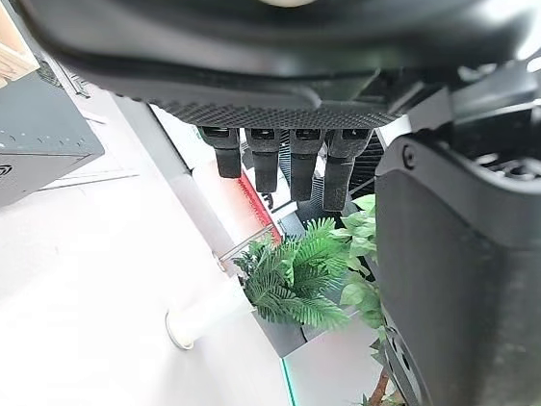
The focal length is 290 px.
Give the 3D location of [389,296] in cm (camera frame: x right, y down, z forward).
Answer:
(4.0, 3.1, 9.5)

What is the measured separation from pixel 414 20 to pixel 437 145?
26 mm

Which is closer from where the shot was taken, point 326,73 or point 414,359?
point 326,73

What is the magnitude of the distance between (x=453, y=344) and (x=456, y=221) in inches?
1.32

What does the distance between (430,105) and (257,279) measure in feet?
4.662

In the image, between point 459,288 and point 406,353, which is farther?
point 406,353

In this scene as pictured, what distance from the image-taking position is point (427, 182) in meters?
0.067

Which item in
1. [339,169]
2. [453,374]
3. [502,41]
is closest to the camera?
[502,41]

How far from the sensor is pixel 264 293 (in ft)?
4.537

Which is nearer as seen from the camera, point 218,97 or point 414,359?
point 218,97

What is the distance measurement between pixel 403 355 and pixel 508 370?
3.4 cm

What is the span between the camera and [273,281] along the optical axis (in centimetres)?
134.2

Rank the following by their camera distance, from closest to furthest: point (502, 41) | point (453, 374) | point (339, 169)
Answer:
point (502, 41) → point (453, 374) → point (339, 169)

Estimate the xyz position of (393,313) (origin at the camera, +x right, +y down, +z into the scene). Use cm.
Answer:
(4.1, 3.6, 9.4)

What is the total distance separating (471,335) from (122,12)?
0.095 meters

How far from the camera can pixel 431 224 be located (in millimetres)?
68

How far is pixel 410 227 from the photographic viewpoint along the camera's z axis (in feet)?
0.252

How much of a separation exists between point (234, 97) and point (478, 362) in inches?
3.21

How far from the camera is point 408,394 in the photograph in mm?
102

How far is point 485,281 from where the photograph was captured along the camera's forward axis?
0.058m

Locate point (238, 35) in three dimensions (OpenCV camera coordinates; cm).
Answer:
(-0.5, -2.8, 5.1)

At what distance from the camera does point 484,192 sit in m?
0.055

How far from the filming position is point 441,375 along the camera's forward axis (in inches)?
3.05
